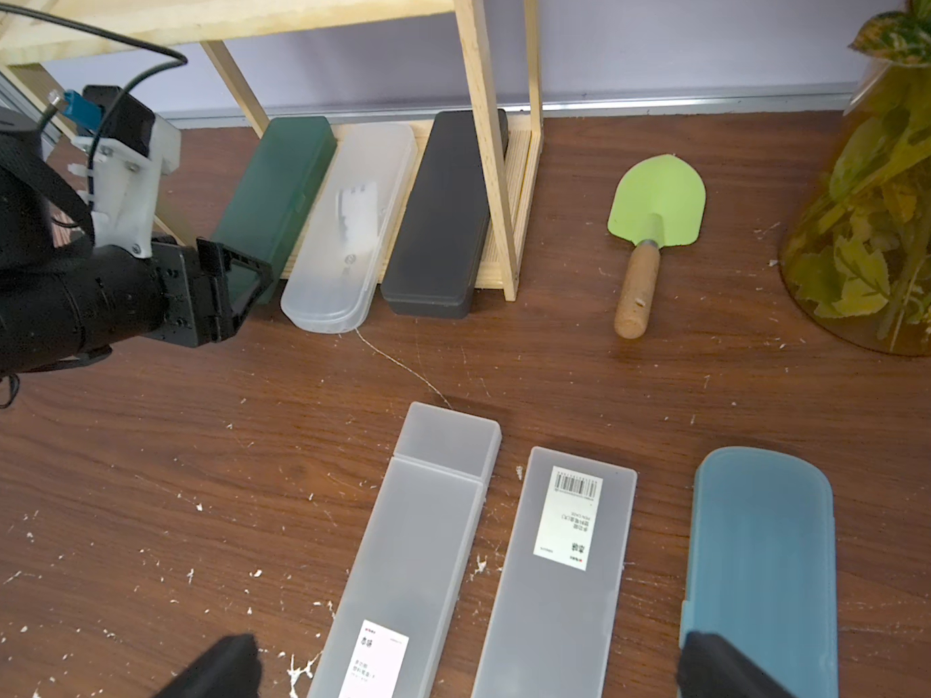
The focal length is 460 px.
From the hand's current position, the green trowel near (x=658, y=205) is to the right.
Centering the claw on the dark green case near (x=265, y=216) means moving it 0.183 meters to the left and 0.042 meters up.
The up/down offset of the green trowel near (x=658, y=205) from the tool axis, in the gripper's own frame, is 0.055 meters up.
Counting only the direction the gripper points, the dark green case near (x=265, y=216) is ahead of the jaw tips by 0.404 meters.
